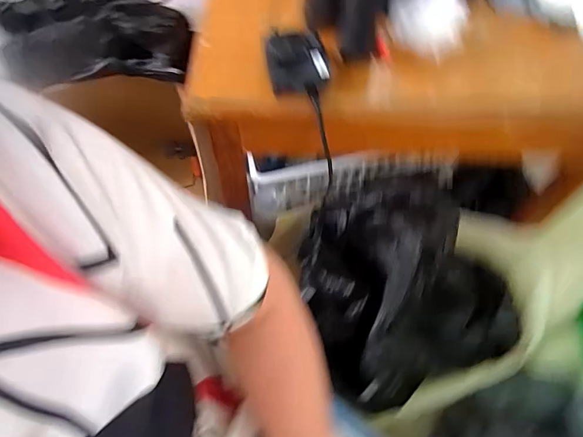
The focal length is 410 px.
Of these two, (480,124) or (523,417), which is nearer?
(480,124)

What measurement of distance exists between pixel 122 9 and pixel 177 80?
32.5cm

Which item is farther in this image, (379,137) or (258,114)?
(379,137)

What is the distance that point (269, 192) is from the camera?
82.2 centimetres

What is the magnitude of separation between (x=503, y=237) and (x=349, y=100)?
48.3 cm

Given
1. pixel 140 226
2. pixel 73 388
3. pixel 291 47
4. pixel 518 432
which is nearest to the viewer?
pixel 73 388

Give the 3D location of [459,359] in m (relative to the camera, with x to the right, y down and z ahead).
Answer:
(0.294, 0.247, 0.722)

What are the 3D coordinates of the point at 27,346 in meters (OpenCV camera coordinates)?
(-0.117, 0.057, 0.183)

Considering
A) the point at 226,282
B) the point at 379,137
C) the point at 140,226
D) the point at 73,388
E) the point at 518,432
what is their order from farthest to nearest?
the point at 518,432
the point at 379,137
the point at 226,282
the point at 140,226
the point at 73,388

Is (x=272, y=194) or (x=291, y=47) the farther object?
(x=272, y=194)

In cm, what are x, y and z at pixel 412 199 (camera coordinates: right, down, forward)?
(21.3, -3.4, 72.5)

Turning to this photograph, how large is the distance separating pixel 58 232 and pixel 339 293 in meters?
0.531

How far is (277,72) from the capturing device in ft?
1.588

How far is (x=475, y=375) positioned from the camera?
2.659 ft

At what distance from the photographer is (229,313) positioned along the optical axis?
1.017 ft

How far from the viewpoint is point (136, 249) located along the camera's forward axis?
0.742ft

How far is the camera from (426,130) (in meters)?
0.540

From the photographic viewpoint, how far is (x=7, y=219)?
0.164m

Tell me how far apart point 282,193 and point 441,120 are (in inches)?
14.95

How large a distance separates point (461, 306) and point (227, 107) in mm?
528

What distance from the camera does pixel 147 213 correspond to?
0.235 meters

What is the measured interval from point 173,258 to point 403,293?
1.367 feet

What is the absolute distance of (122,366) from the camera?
0.682ft
